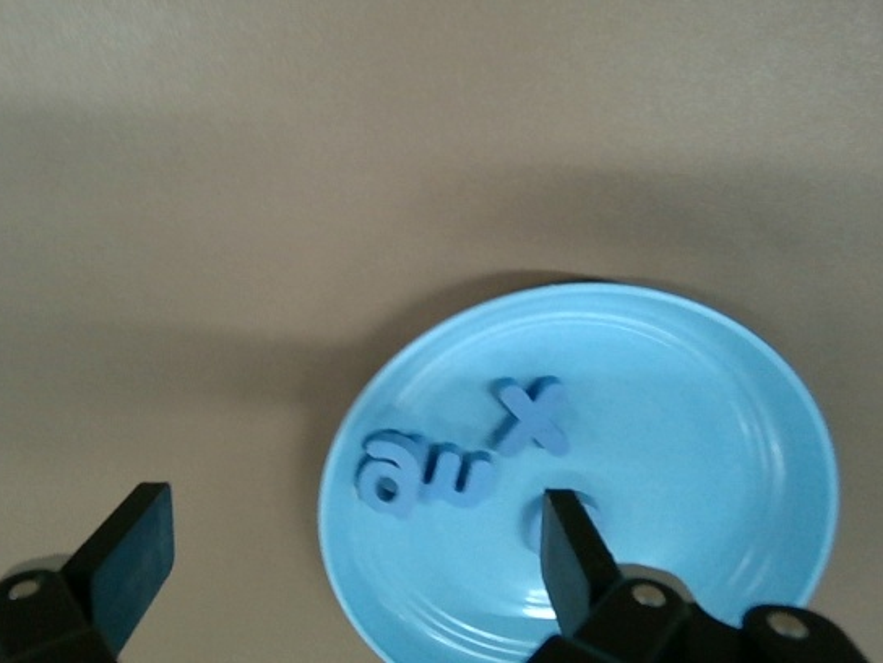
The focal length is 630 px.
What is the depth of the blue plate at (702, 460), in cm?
23.5
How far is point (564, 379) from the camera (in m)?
0.248
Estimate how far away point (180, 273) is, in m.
0.250
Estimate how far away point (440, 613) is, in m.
0.276
